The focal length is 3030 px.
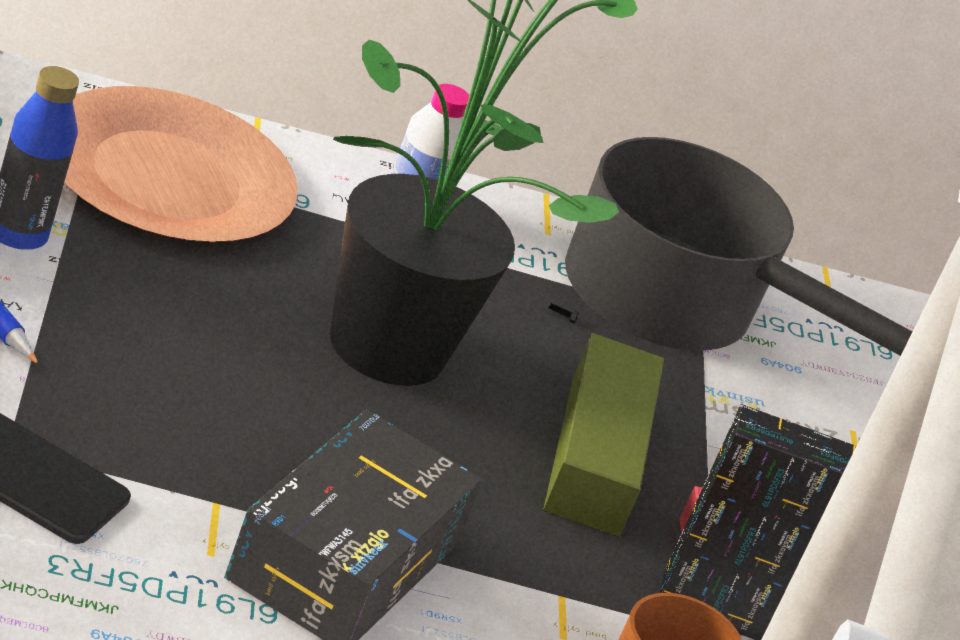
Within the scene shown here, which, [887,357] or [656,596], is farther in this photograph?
[887,357]

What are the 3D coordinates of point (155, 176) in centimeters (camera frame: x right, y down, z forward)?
(-26.1, -11.5, 243.3)

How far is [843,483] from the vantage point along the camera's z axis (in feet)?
6.040

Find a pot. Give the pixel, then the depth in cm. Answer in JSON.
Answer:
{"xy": [704, 220], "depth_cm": 258.6}

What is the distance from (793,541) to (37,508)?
53.1 cm

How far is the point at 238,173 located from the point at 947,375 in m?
0.980

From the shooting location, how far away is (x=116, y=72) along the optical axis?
2816 millimetres

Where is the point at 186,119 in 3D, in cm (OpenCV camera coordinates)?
(-24.3, -16.6, 250.2)

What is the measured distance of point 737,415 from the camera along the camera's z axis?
2134mm

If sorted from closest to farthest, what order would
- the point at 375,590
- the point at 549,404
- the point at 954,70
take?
the point at 375,590
the point at 549,404
the point at 954,70

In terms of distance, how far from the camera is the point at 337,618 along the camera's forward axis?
2.040 m

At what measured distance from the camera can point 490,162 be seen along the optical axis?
287.5cm

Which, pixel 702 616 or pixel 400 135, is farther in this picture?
pixel 400 135

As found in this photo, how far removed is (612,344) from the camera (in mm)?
2359

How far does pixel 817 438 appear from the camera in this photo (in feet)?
7.000

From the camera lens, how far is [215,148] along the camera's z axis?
249.0cm

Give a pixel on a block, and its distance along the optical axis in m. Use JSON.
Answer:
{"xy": [605, 435], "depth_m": 2.259}

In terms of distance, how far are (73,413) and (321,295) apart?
11.14 inches

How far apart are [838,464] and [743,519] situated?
0.265ft
